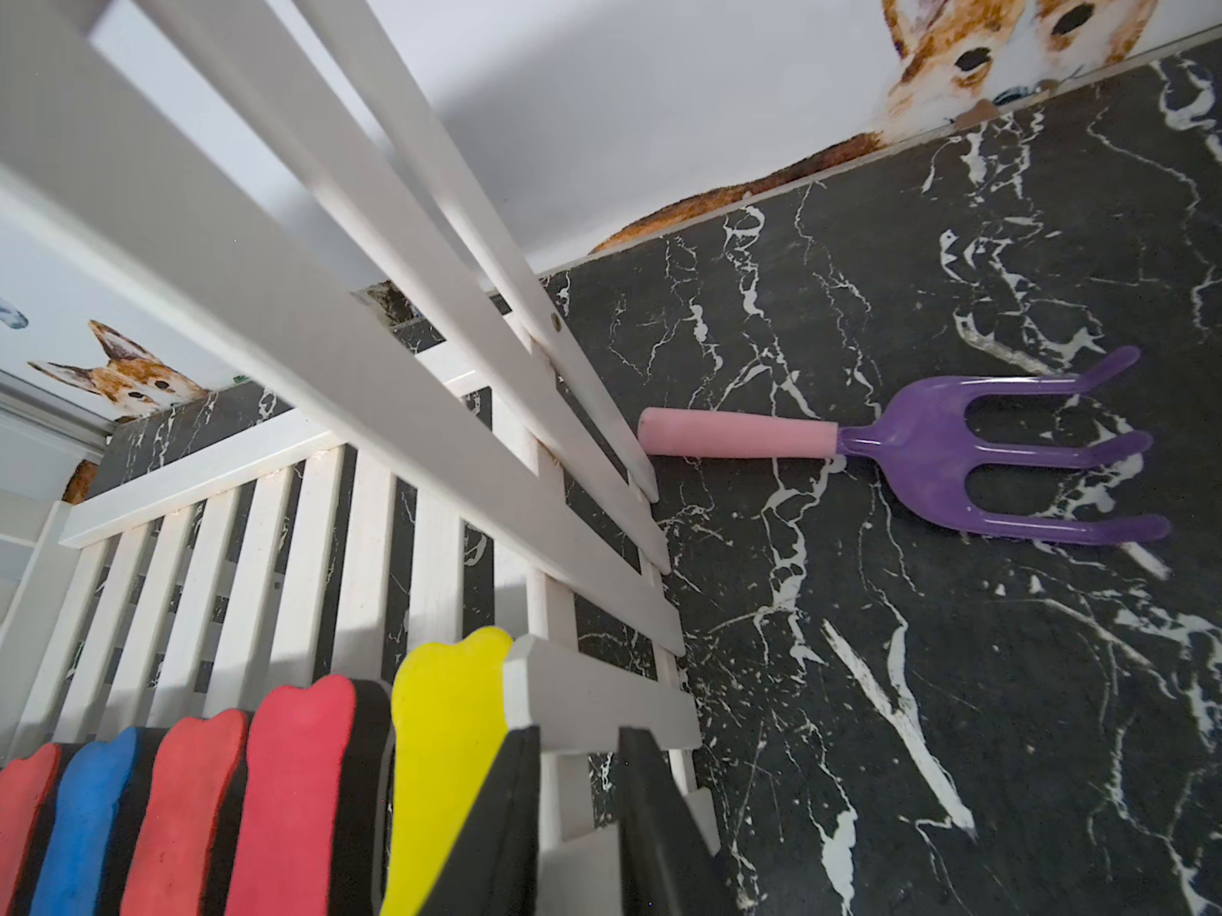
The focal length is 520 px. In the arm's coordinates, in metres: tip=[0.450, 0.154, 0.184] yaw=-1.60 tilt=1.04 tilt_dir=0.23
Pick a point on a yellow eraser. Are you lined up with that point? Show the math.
Yellow eraser: at (448, 735)
Going straight down, the gripper lands at: (735, 769)
Error right in the image ~ -0.043 m
Error up in the image ~ 0.005 m
Image right, in the arm's axes = (cos(yaw), sin(yaw)) = (cos(-1.60), sin(-1.60)) = (-0.029, -1.000)
Image up, in the arm's axes = (-sin(yaw), cos(yaw)) = (1.000, -0.029)
Move = error right * image right + error up * image up = -0.043 * (-0.029, -1.000) + 0.005 * (1.000, -0.029) = (0.006, 0.043) m
New position = tip + move = (0.450, 0.154) + (0.006, 0.043) = (0.456, 0.197) m
Distance to move = sqrt(0.006**2 + 0.043**2) = 0.043 m
Lined up (within 0.02 m)? 0.043 >= 0.02, so no
